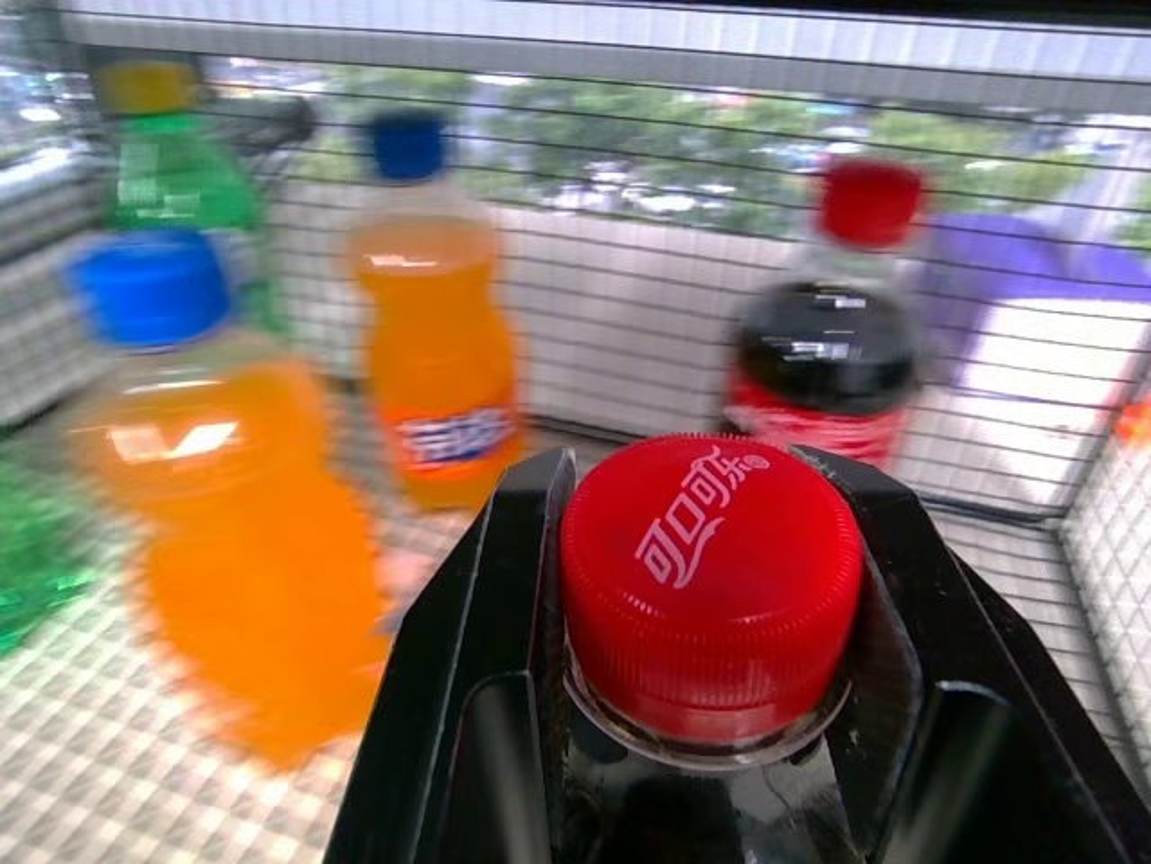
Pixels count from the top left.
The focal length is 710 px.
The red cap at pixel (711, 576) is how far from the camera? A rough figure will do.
Roughly 7 centimetres.
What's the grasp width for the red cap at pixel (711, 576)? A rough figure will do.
Maybe 3 centimetres.
